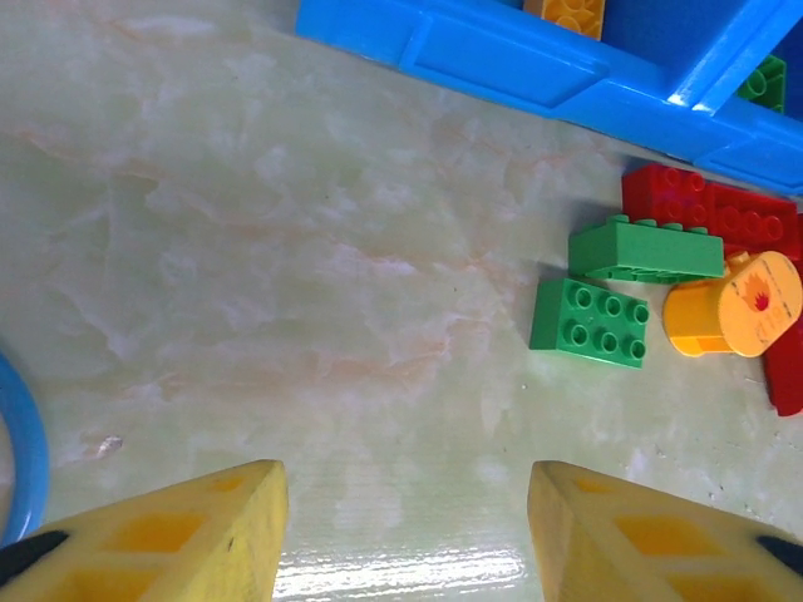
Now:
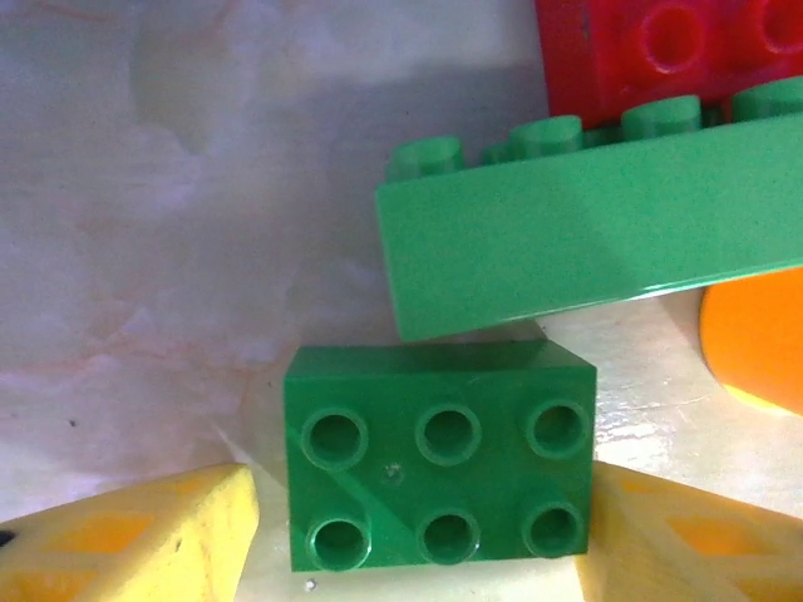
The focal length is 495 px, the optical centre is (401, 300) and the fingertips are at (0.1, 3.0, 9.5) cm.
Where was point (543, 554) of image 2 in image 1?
[635, 358]
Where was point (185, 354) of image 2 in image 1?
[500, 274]
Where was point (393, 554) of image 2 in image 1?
[593, 345]
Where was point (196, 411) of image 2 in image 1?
[499, 298]
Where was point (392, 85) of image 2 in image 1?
[580, 201]
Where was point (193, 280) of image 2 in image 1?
[508, 247]
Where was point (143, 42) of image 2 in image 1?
[510, 164]
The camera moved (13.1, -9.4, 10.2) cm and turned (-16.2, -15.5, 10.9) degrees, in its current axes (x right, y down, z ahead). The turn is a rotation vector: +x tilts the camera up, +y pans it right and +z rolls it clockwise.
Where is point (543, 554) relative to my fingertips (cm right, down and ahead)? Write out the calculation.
In image 1: (635, 358)
Lens distortion: small
With the camera's turn undone = (635, 358) rotated by (16.2, 15.5, -10.9) degrees = (830, 144)
Parallax in y = 144 - 554 = -410 px
Pixels from centre = 144 - 300 = -156 px
Depth = (focal length · move down - pixels from centre · move ahead) / parallax = (495 · (-9.4) - (-156) · 10.2) / (-410) = (-4653 - (-1591.2)) / (-410) = -3061.8 / (-410) = 7.5 cm
Right of the camera = (x - centre x) · depth / focal length = (543 - 401) · 7.5 / 495 = 2.2 cm
Down from the camera = (y - centre y) · depth / focal length = (554 - 300) · 7.5 / 495 = 3.8 cm
Offset = (right, down, depth) - fingertips = (2.2, 3.8, 7.5) - (0.1, 3.0, 9.5) = (2.1, 0.8, -2.0) cm
Between the fingers? maybe
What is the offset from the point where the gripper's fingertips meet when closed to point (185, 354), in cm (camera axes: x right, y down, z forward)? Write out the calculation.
In image 1: (500, 274)
Lens distortion: small
With the camera's turn undone = (500, 274) rotated by (16.2, 15.5, -10.9) degrees = (641, 81)
Parallax in x = 641 - 185 = 456 px
Pixels from centre = 641 - 401 = 240 px
Depth = (focal length · move right - pixels from centre · move ahead) / parallax = (495 · 13.1 - 240 · 10.2) / 456 = (6484.5 - 2448) / 456 = 4036.5 / 456 = 8.9 cm
Right of the camera = (x - centre x) · depth / focal length = (185 - 401) · 8.9 / 495 = -3.9 cm
Down from the camera = (y - centre y) · depth / focal length = (354 - 300) · 8.9 / 495 = 1.0 cm
Offset = (right, down, depth) - fingertips = (-3.9, 1.0, 8.9) - (0.1, 3.0, 9.5) = (-4.0, -2.0, -0.6) cm
Between the fingers? no
